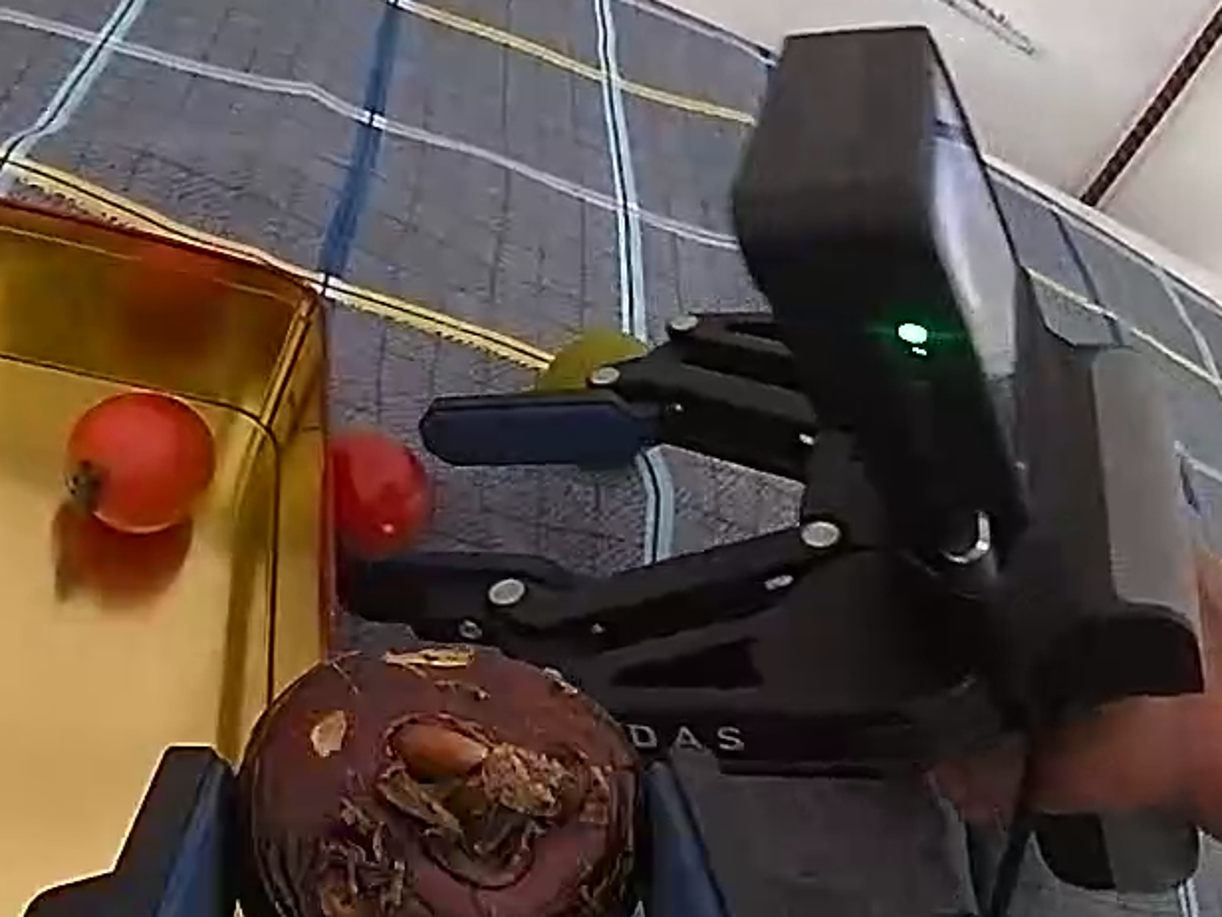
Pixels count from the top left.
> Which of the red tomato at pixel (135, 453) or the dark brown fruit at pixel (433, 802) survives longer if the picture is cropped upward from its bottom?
the red tomato
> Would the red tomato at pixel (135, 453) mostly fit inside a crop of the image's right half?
no
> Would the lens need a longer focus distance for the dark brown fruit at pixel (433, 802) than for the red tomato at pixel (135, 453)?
no
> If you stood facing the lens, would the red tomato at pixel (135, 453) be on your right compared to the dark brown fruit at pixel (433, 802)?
yes
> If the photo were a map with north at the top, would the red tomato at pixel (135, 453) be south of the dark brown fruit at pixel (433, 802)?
no
